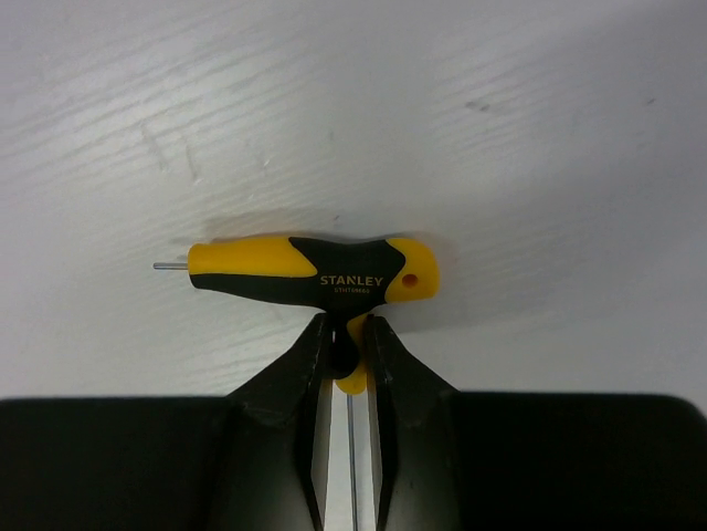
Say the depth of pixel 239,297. roughly 14.9 cm
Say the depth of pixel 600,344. roughly 14.4 cm
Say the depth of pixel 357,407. roughly 16.1 cm
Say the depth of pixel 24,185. roughly 14.2 cm
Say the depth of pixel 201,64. roughly 12.4 cm
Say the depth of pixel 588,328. roughly 14.2 cm
